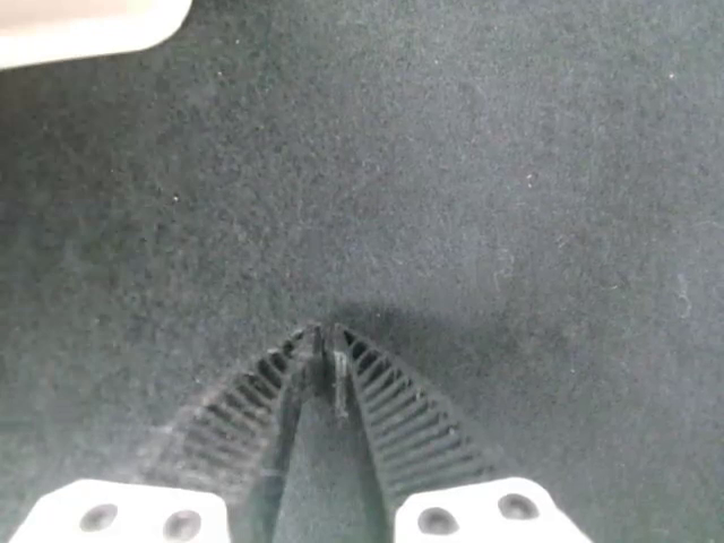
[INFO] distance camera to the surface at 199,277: 0.13 metres
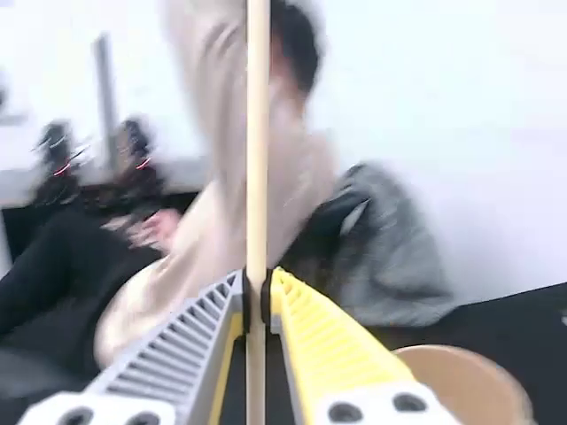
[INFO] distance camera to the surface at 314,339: 0.10 metres
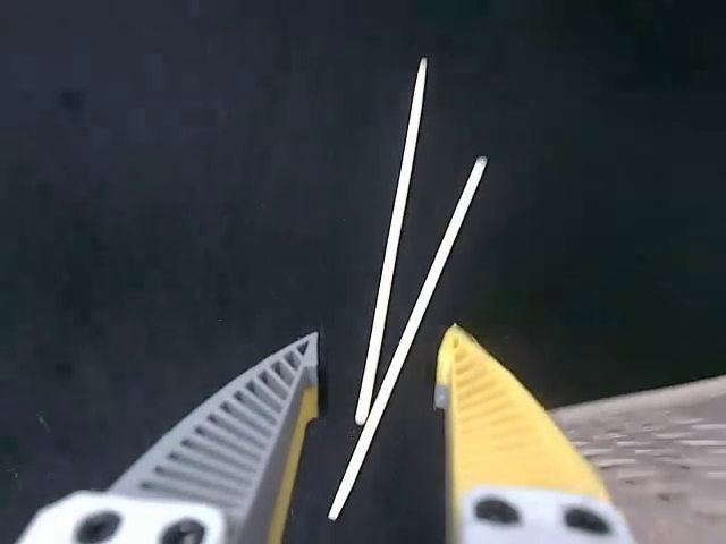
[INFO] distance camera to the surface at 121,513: 0.07 metres
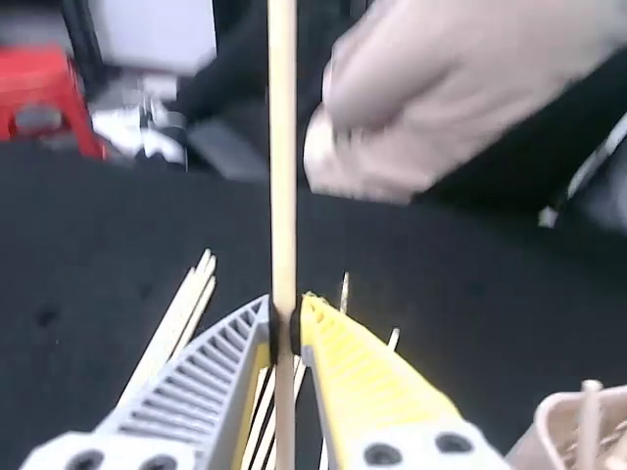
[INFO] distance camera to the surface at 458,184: 0.47 metres
